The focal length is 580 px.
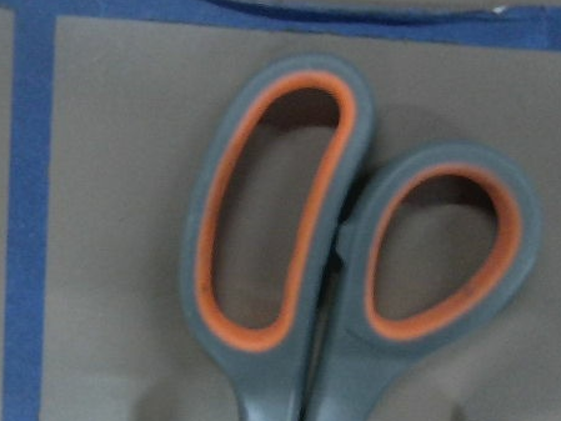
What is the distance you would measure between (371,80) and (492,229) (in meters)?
0.05

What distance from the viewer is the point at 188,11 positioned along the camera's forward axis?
13.8 cm

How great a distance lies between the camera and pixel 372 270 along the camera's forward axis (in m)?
0.14

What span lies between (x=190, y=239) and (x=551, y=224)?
0.09 m

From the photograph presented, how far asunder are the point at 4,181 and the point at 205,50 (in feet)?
0.19

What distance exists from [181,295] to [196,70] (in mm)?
54

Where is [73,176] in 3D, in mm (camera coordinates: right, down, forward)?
(-51, -8, 140)

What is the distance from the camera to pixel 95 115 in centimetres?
13.9

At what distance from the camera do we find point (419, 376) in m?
0.14

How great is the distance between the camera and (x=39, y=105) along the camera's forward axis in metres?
0.14

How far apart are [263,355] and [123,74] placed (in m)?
0.07

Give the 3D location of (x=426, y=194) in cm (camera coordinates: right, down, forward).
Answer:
(3.5, -0.4, 14.2)

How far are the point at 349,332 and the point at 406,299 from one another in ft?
0.06

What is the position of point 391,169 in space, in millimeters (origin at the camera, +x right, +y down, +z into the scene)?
(25, -9, 133)

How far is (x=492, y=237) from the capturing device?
0.14m

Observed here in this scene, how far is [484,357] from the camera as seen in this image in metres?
0.14

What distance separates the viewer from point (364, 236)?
0.437 feet

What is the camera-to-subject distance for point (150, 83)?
0.14m
